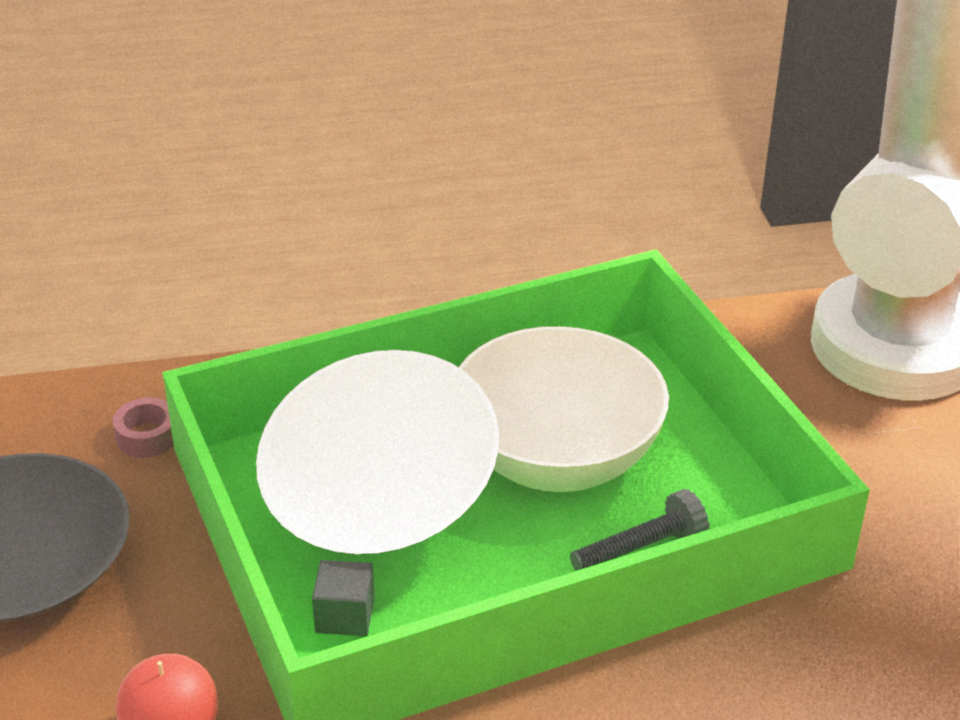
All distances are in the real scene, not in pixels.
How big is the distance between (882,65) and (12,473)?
6.677 feet

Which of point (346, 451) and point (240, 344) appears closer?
point (346, 451)

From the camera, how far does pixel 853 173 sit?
2.909 metres

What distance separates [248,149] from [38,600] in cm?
219.1

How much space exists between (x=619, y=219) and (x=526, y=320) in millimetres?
1767

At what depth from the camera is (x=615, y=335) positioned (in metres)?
1.286

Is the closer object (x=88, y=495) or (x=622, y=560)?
(x=622, y=560)

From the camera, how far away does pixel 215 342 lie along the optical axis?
2679mm

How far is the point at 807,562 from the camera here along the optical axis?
3.495ft

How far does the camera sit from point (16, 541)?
1.103 metres

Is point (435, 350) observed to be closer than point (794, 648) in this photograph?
No

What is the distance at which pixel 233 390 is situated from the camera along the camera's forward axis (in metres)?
1.162

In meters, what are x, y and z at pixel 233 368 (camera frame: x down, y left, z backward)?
(0.006, 0.179, -1.150)

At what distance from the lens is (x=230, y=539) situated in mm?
1017

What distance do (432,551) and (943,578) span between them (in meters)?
0.351

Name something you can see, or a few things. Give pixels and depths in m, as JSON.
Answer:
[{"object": "bolt", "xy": [674, 522], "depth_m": 1.087}, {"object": "bowl", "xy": [377, 451], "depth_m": 1.116}]

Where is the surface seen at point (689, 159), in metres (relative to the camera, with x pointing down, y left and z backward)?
(-0.398, -0.416, -3.142)

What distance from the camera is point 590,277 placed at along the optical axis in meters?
1.238
